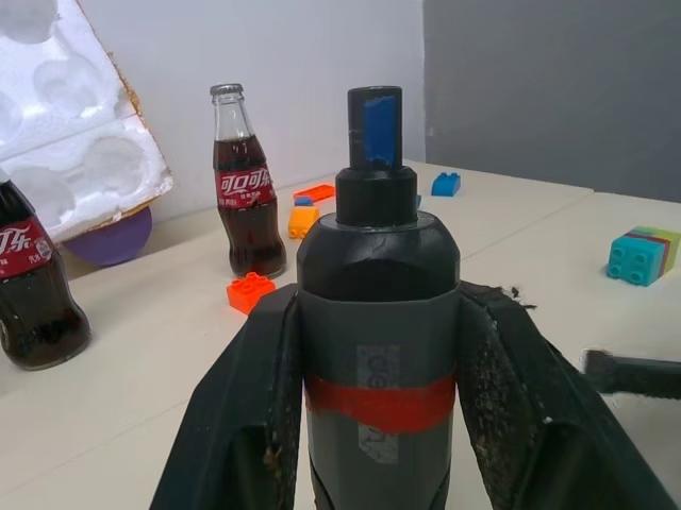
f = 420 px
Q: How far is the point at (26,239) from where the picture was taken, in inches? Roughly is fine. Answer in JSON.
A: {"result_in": 12}
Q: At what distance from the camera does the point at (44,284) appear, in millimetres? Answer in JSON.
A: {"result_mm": 322}
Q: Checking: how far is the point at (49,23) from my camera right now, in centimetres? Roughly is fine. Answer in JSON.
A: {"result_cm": 44}
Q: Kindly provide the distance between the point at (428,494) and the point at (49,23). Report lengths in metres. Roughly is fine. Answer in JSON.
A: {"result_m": 0.56}
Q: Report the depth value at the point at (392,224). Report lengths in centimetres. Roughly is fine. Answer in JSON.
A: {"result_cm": 8}
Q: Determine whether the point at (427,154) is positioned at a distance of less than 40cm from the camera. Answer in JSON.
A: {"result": false}
